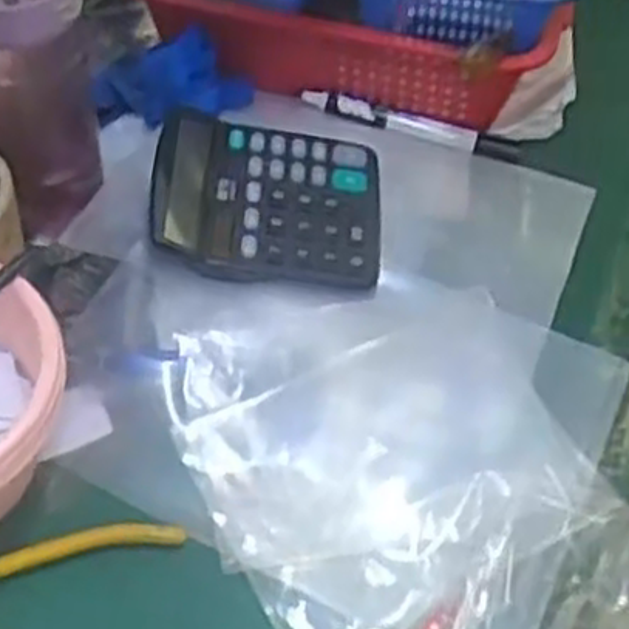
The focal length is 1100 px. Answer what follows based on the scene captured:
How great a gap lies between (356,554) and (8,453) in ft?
0.615

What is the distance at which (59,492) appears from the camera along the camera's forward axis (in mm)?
618

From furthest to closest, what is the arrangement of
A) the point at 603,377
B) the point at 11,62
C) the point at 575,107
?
the point at 575,107 > the point at 603,377 > the point at 11,62

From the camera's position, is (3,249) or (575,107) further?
(575,107)

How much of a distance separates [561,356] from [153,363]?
0.248m

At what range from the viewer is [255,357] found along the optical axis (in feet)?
2.166

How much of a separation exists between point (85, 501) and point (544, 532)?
24.5 cm

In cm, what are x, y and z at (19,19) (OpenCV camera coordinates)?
(-16.6, -16.6, 59.9)

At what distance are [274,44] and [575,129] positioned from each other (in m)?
0.235

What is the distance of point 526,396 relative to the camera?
0.674 metres

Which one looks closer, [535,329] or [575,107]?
[535,329]

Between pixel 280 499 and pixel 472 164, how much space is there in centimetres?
31.1

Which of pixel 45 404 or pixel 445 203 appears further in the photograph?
pixel 445 203

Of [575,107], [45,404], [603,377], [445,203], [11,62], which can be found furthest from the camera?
[575,107]

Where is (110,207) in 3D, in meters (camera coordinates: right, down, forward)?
(-0.136, -0.071, 0.725)

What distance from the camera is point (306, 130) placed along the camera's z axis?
0.765 m

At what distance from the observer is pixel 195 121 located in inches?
28.74

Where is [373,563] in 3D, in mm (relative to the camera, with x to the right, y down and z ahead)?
(29, 127, 585)

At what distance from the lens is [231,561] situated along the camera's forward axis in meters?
0.585

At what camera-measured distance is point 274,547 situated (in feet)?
1.938

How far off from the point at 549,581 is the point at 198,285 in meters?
0.264

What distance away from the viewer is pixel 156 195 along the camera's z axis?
2.203 ft

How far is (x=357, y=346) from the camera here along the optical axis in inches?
26.68
